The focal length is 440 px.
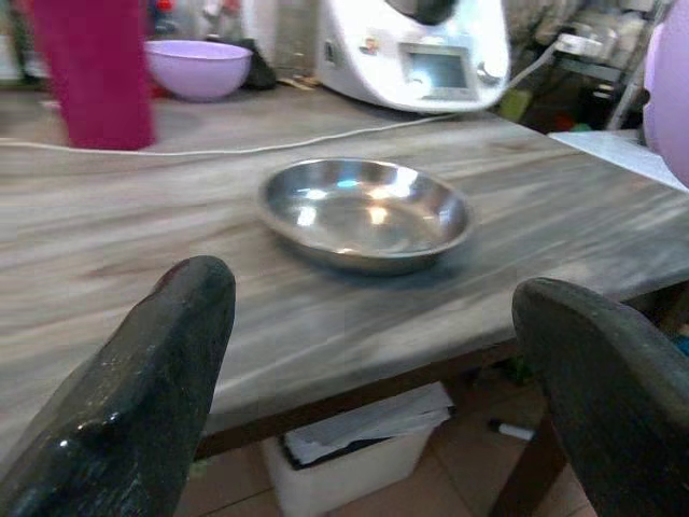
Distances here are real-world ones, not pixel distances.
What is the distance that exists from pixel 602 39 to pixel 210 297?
937 millimetres

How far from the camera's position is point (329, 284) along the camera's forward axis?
28.2 centimetres

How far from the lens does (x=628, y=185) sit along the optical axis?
0.498 metres

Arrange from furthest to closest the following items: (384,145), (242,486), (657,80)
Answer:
(242,486), (384,145), (657,80)

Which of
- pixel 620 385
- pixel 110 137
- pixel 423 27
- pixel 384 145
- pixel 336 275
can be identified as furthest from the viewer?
pixel 423 27

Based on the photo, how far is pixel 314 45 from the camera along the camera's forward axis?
2.435 ft

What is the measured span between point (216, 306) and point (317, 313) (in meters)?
0.172

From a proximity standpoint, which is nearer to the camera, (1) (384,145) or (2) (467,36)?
(1) (384,145)

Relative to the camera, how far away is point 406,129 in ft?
1.946

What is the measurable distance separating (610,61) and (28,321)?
917 mm

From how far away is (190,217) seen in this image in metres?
0.338

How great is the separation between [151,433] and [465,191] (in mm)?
406

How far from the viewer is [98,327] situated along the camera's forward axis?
0.762ft

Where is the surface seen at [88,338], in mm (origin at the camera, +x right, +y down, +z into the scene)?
(-134, 41, 226)

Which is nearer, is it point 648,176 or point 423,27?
point 648,176

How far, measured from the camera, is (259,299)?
0.864ft

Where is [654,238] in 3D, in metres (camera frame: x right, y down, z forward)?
(0.271, -0.019, 0.387)

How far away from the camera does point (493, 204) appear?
0.413m

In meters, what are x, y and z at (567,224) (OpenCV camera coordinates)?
(0.197, -0.031, 0.392)

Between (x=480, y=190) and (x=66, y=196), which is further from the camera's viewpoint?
(x=480, y=190)

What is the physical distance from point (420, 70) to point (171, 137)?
1.168 ft

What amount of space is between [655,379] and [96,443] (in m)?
0.075

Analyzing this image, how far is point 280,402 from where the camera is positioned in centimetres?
21.1
